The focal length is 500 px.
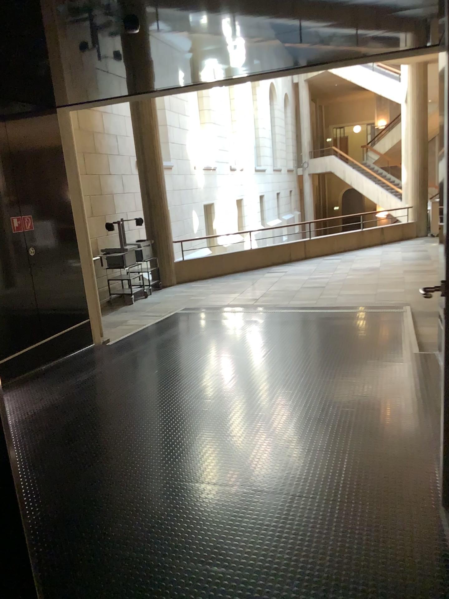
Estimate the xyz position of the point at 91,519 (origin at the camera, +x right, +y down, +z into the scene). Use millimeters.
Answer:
(-656, 1124, 2469)

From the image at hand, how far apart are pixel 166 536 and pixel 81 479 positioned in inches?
30.2

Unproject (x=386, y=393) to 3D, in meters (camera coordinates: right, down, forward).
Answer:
(1.24, 0.77, 3.81)

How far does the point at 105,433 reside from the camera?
351cm

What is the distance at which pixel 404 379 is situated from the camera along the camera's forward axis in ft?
13.2

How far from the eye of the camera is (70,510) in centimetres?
256

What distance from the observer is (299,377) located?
4336 mm

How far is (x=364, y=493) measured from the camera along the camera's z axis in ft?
8.38

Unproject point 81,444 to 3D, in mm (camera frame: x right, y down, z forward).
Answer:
(-948, 1015, 3330)

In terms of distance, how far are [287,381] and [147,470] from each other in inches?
66.6

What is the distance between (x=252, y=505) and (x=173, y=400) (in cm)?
166

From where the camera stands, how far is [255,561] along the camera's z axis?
6.91 ft

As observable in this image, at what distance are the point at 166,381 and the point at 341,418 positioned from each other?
1612mm

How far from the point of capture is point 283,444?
3.20 m

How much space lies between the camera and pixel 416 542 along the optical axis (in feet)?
7.07

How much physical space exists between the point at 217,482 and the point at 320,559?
821mm

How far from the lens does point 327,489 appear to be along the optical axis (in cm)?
262
